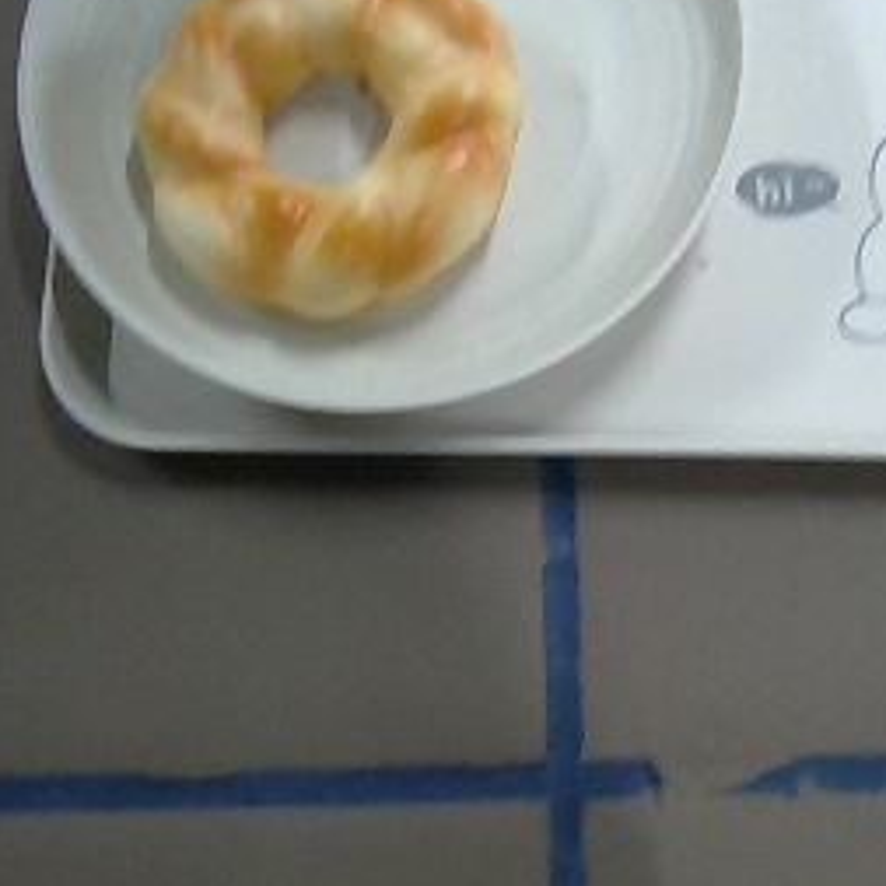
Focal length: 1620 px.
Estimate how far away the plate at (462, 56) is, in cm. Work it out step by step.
Real size ≈ 19.6 cm
Edge pixels: (23, 120), (737, 17)
Size in pixels = √((737 - 23)² + (120 - 17)²) = 721 px
Distance = focal length × real size / size in pixels = 1620 × 19.6 / 721 = 44.0 cm
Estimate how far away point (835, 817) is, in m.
0.42
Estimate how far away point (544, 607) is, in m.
0.43
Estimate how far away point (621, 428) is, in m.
0.44
